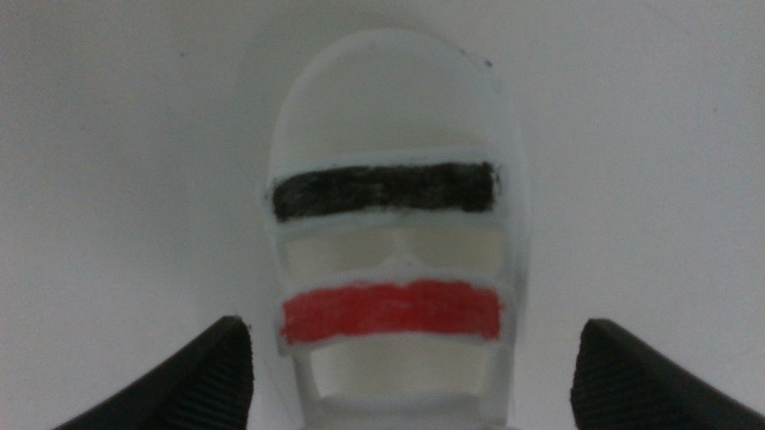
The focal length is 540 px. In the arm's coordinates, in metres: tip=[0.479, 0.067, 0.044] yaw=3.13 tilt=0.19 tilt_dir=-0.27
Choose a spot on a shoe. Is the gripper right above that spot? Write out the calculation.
Shoe: pixel (389, 239)
Going straight down, the gripper lands at: (412, 357)
Error right in the image ≈ -0.007 m
Error up in the image ≈ 0.025 m
Image right, in the arm's axes = (cos(yaw), sin(yaw)) = (cos(3.13), sin(3.13)) = (-1.000, 0.012)
Image up, in the arm's axes = (-sin(yaw), cos(yaw)) = (-0.012, -1.000)
Move = error right × image right + error up × image up = -0.007 × (-1.000, 0.012) + 0.025 × (-0.012, -1.000) = (0.007, -0.025) m
Goal = tip + move = (0.479, 0.067) + (0.007, -0.025) = (0.486, 0.042) m
Length of the move = √(0.007² + (-0.025)²) = 0.026 m
Lined up (within 0.02 m)? 0.026 ≥ 0.02, so no
